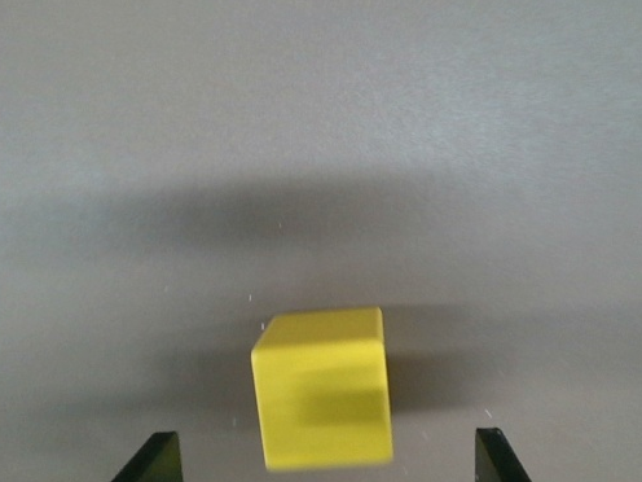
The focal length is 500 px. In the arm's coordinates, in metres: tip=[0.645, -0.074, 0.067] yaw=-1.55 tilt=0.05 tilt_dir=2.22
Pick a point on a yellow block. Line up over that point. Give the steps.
Yellow block: at (320, 369)
Spot straight below the gripper: (330, 430)
Gap right in the picture ≈ -0.003 m
Gap up in the picture ≈ 0.022 m
Picture right, in the arm's axes = (cos(yaw), sin(yaw)) = (cos(-1.55), sin(-1.55)) = (0.021, -1.000)
Picture up, in the arm's axes = (-sin(yaw), cos(yaw)) = (1.000, 0.021)
Move = gap right × picture right + gap up × picture up = -0.003 × (0.021, -1.000) + 0.022 × (1.000, 0.021) = (0.022, 0.003) m
Goal = tip + move = (0.645, -0.074) + (0.022, 0.003) = (0.667, -0.071) m
Distance to move = √(0.022² + 0.003²) = 0.022 m
Lined up to begin with (within 0.02 m)? 0.022 ≥ 0.02, so no
